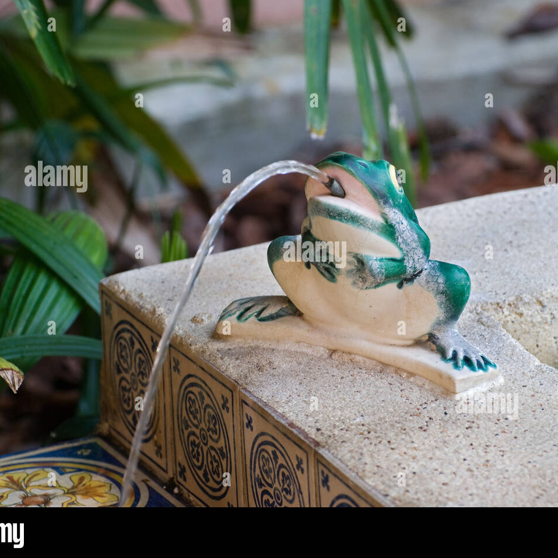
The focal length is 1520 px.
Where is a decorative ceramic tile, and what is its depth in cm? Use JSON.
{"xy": [133, 383], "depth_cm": 154.6}
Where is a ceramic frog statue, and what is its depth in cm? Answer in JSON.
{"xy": [367, 267], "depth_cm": 133.7}
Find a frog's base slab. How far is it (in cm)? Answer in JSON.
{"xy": [362, 347], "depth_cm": 139.1}
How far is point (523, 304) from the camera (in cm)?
149.6
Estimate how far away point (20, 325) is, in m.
1.625
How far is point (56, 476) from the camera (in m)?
1.513
